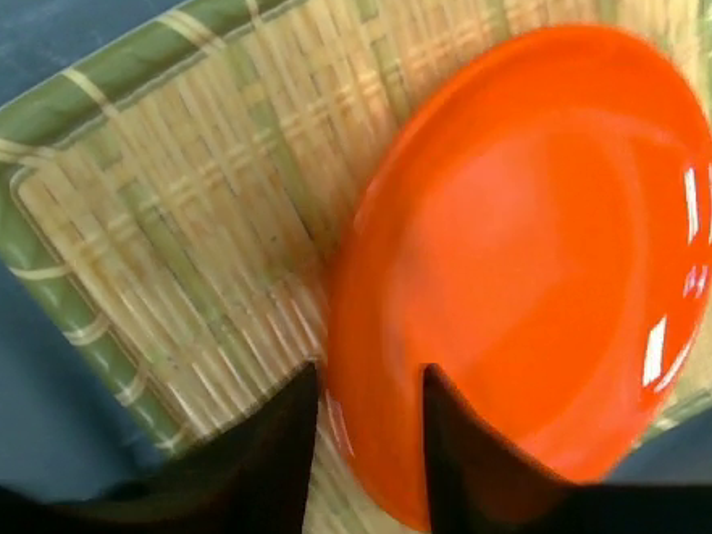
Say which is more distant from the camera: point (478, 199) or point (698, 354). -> Point (698, 354).
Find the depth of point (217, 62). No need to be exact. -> Roughly 0.14 m.
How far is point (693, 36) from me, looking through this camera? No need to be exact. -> Roughly 0.19 m.
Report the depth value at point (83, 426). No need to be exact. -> Roughly 0.16 m.
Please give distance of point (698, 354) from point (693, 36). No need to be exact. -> Roughly 0.12 m.
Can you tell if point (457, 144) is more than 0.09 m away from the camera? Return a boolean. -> True
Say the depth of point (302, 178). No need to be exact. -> Roughly 0.15 m.
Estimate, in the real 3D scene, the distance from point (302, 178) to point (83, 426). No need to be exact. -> Roughly 0.08 m.
